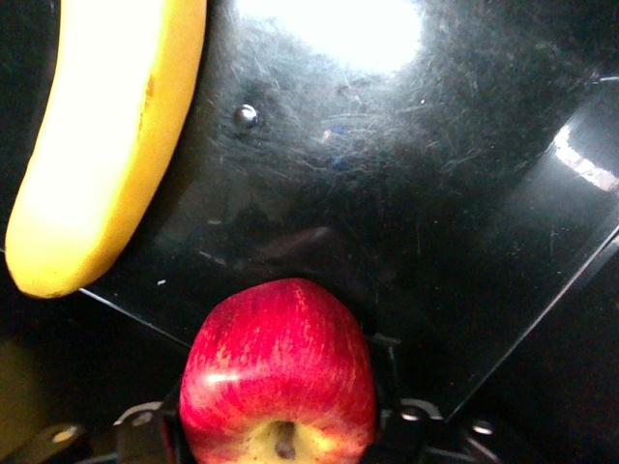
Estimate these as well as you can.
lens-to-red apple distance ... 0.11 m
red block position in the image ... Not found
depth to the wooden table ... Not in frame
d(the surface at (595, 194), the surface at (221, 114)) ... 0.15 m
